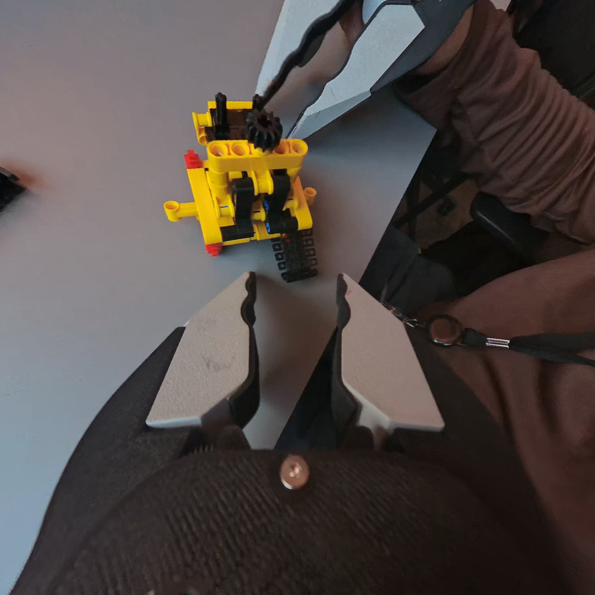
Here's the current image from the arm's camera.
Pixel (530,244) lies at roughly 33.9 cm from the camera.
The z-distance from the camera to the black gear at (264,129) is 10.2 cm.
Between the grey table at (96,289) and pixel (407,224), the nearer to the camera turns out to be the grey table at (96,289).
